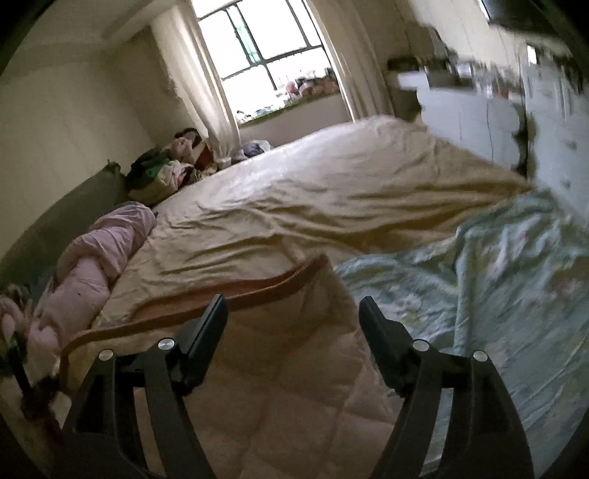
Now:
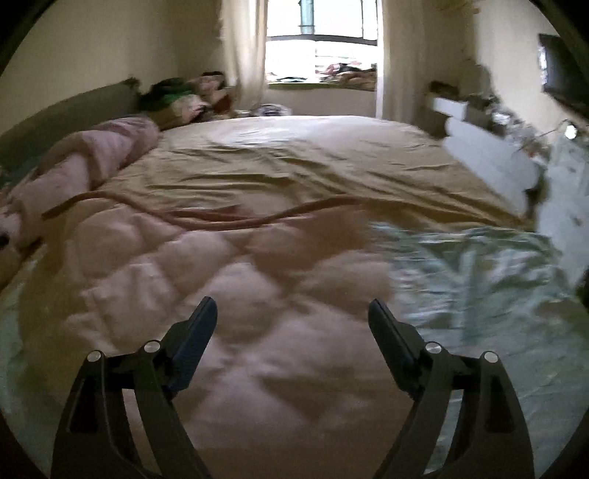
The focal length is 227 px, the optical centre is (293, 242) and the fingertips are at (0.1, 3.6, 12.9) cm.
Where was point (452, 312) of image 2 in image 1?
[451, 330]
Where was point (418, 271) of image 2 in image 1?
[413, 296]
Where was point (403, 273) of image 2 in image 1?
[398, 303]
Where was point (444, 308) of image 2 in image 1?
[443, 327]
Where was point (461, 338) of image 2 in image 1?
[462, 353]
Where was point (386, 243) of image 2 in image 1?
[378, 276]
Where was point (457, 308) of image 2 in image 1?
[457, 323]
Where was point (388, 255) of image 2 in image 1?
[381, 288]
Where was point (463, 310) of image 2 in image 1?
[463, 323]
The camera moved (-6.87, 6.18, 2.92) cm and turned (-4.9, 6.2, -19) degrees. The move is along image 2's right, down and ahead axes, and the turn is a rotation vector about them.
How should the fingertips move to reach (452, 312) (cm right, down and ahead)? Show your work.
Same point in image 1: (451, 330)
Lens distortion: too large to triangulate
Estimated depth ≈ 22.9 cm
Right of the camera ≈ 20.6 cm
Down from the camera ≈ 9.1 cm
Offset = (right, down, depth) − fingertips = (20.6, 9.1, 22.9) − (0.1, 3.6, 12.9) = (20.5, 5.5, 10.0) cm
Between the fingers? no
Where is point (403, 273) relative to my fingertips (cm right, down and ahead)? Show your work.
Same point in image 1: (398, 303)
Lens distortion: large, but it mostly cancels out here
Corrected for the turn = (398, 303) rotated by (4.9, -6.2, 19) degrees = (347, 306)
Parallax in x = 347 − 403 = -56 px
Pixels from centre = 347 − 293 = 54 px
Depth = (focal length × move right − pixels from centre × move ahead) ÷ parallax = (227 × (-6.87) − 54 × 2.92) ÷ (-56) = (-1559.49 − 157.68) ÷ (-56) = -1717.17 ÷ (-56) = 30.7 cm
Right of the camera ≈ 16.4 cm
Down from the camera ≈ 4.7 cm
Offset = (right, down, depth) − fingertips = (16.4, 4.7, 30.7) − (0.1, 3.6, 12.9) = (16.3, 1.1, 17.8) cm
Between the fingers? no
